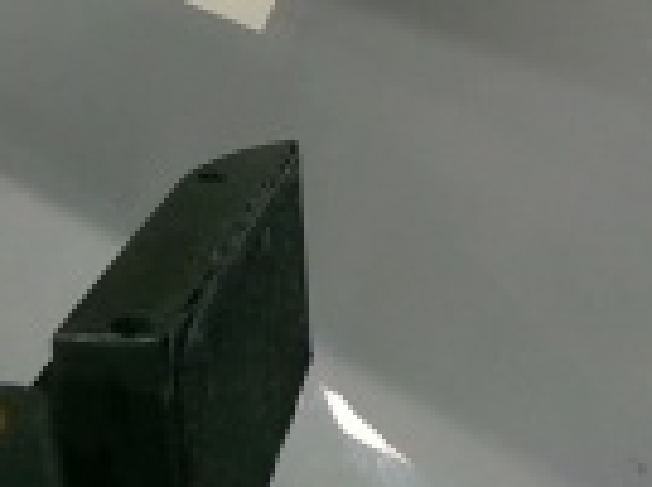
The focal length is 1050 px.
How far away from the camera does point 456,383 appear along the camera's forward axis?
0.580 ft

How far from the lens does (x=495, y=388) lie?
174 millimetres

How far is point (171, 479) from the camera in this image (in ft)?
0.250

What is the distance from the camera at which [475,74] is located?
0.695ft

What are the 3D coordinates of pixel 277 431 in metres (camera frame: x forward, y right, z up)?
(0.098, -0.004, -0.017)

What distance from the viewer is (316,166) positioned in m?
0.214

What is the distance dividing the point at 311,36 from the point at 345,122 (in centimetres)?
2.8

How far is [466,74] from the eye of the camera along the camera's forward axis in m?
0.213

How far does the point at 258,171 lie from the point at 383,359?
0.087 meters

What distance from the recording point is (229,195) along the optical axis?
9.6 centimetres

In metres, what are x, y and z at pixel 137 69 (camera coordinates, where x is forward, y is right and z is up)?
(0.249, -0.042, 0.040)

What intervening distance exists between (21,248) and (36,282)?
0.034 feet

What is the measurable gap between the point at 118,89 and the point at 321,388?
0.098m

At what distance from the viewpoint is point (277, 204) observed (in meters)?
0.097

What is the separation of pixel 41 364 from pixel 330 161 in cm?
6.6

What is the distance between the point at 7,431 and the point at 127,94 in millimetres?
181

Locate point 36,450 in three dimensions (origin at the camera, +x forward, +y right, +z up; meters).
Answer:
(0.070, -0.017, -0.013)

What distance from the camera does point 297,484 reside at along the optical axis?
17.8cm
